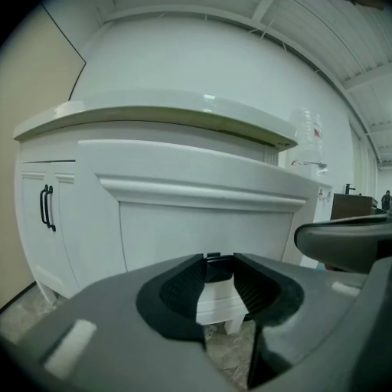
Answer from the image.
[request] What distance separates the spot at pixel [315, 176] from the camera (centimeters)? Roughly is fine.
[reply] 49 cm
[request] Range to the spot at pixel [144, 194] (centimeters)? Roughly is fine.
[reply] 11 cm
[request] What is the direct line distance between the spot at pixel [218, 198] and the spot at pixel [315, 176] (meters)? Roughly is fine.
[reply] 0.82 m
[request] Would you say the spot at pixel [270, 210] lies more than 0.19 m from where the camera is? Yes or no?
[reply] no
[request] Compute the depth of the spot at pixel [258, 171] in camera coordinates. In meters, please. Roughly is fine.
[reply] 0.10 m
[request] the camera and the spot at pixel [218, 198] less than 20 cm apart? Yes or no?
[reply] yes
